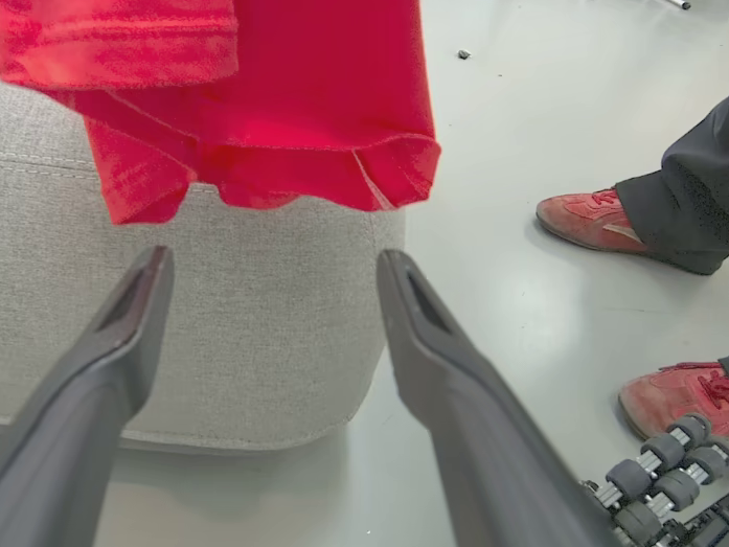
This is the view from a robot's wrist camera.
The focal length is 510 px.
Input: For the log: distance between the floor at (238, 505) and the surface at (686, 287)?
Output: 69.7 centimetres
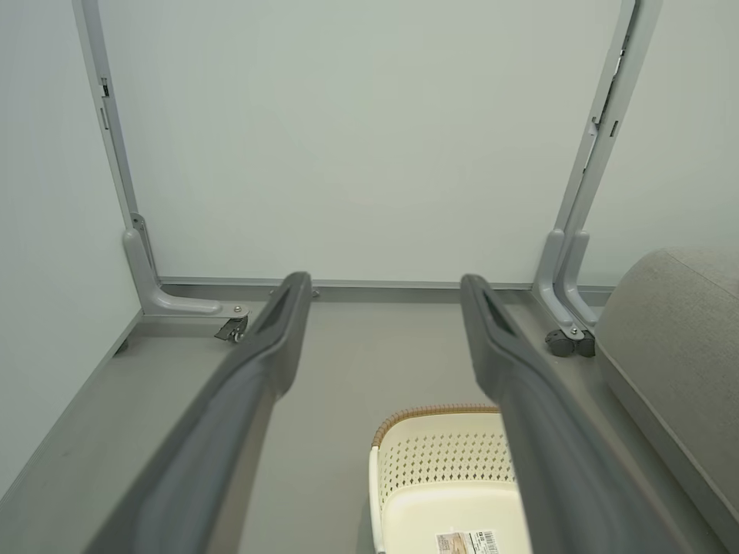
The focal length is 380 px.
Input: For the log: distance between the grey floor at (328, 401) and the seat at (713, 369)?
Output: 59.1 centimetres
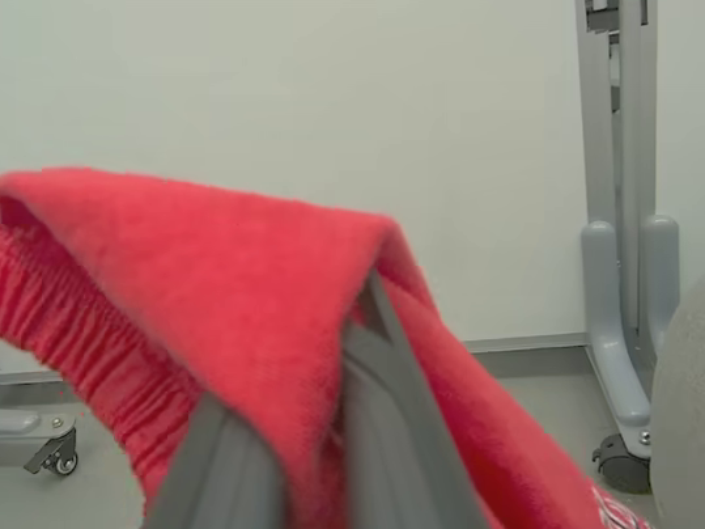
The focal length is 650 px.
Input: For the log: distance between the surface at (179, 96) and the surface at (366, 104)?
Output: 23.4 centimetres
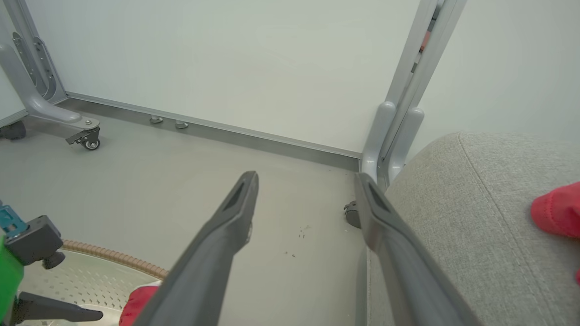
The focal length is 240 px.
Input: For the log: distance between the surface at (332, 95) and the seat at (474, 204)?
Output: 42.6 centimetres
